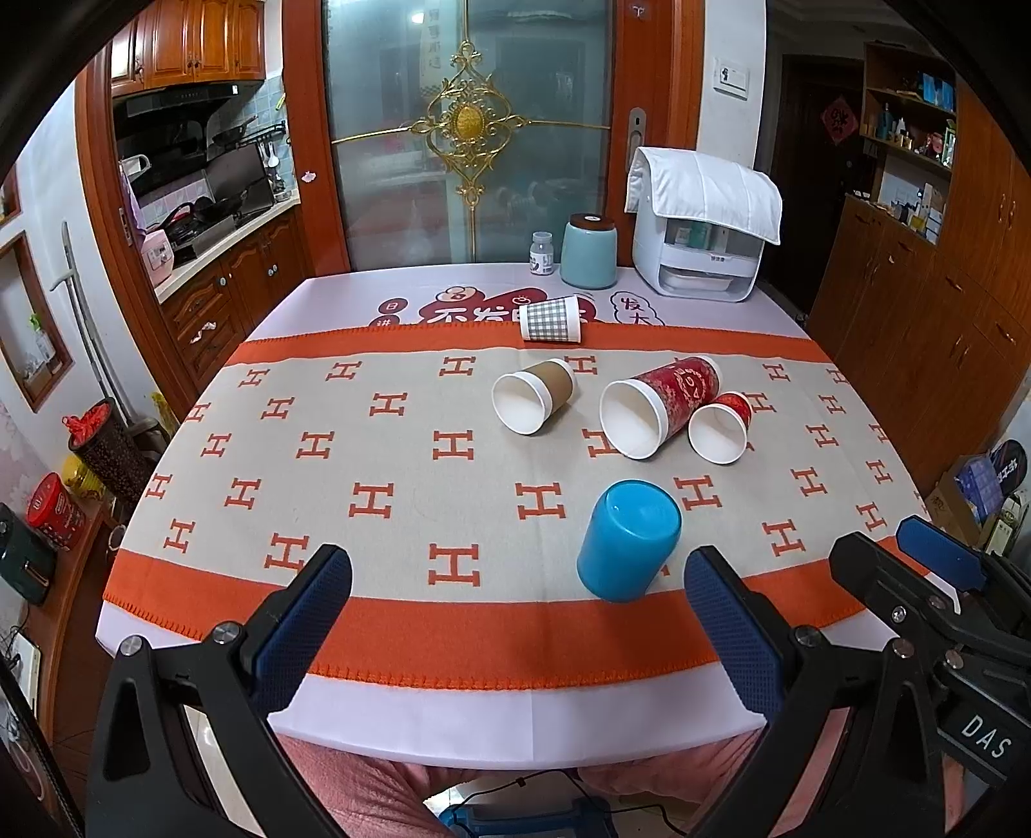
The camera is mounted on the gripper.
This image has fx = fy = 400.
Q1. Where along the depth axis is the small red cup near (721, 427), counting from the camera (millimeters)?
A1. 409 millimeters, roughly.

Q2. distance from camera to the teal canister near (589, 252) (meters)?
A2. Maybe 0.682 meters.

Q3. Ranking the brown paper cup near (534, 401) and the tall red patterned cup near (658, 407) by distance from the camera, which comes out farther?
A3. The brown paper cup lies farther out.

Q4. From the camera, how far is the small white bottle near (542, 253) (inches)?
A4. Somewhere near 29.6 inches.

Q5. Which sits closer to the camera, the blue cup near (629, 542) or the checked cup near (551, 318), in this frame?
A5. The blue cup, by the look of it.

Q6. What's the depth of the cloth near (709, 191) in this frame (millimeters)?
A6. The cloth near (709, 191) sits about 550 millimeters away.

